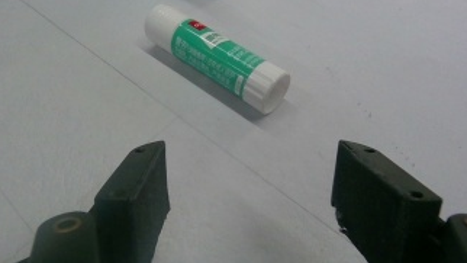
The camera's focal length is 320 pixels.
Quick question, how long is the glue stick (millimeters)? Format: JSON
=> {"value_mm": 99}
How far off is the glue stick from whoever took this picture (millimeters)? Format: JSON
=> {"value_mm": 174}
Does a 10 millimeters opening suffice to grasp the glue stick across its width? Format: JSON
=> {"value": false}
